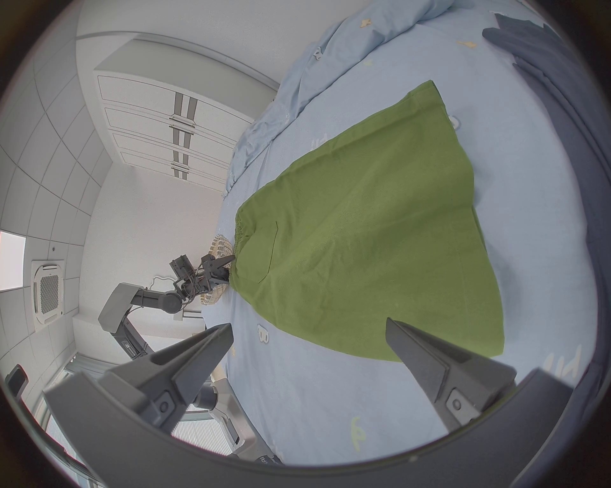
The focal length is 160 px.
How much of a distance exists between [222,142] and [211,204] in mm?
1507

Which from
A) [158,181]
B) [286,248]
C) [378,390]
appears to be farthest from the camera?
[158,181]

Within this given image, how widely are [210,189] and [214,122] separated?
1.577 metres

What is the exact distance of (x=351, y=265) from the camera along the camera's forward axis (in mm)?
164

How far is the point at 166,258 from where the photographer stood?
7.889 feet

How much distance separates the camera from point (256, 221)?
37.6 centimetres

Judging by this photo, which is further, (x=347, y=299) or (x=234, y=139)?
(x=234, y=139)

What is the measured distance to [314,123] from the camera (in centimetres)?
34.3

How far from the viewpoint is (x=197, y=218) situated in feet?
8.147

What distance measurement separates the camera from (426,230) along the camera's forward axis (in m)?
0.120

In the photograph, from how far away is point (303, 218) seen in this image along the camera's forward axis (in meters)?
0.256

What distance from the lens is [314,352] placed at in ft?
0.655

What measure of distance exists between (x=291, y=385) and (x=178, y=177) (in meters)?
2.707

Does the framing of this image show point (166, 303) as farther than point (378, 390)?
Yes

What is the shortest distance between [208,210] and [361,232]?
2967 millimetres

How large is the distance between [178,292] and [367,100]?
0.580m

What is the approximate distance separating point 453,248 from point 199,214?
308.0 centimetres

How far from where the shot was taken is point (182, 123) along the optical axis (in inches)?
39.55

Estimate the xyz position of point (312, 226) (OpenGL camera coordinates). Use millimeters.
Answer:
(11, 27, -233)

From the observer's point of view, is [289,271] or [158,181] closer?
[289,271]

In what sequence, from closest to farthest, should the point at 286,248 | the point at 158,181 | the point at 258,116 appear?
the point at 286,248 < the point at 258,116 < the point at 158,181

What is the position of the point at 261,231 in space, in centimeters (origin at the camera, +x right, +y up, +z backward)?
(-9.4, 2.9, -35.6)

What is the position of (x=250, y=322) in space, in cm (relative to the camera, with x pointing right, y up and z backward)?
(-13.3, -19.0, -37.0)
